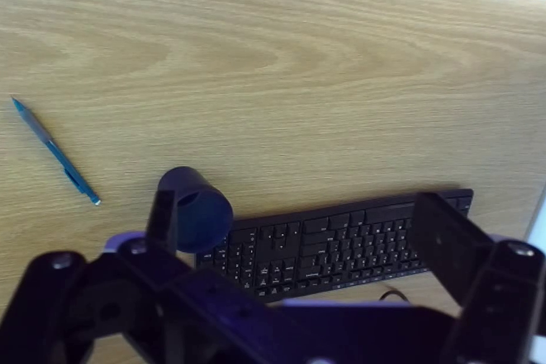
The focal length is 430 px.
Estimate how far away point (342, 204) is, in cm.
58.4
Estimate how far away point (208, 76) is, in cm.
47.1
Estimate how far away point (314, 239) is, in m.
0.575
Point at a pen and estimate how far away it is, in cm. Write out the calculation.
Pixel: (72, 174)
Edges: (13, 97), (97, 205)
Size in pixels = √((97 - 13)² + (205 - 97)²) = 137 px
True size ≈ 14.4 cm
Depth = focal length · true size / size in pixels = 430 · 14.4 / 137 = 45.2 cm
